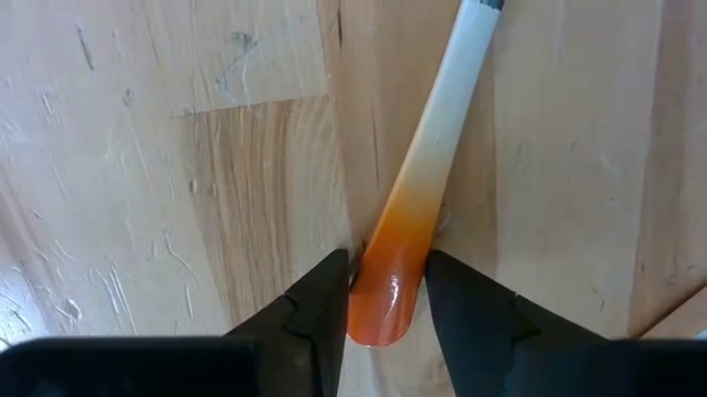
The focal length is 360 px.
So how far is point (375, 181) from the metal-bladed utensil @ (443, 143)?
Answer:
1.6 centimeters
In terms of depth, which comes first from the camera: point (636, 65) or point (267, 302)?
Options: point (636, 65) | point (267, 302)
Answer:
point (636, 65)
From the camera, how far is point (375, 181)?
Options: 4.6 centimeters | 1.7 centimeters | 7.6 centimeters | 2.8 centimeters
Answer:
7.6 centimeters
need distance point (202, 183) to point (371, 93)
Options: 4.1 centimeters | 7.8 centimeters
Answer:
4.1 centimeters
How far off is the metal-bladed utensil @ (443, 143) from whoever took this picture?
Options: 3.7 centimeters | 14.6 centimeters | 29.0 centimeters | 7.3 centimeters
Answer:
7.3 centimeters
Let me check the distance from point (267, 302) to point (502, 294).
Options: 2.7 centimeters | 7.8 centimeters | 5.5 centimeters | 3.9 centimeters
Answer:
5.5 centimeters
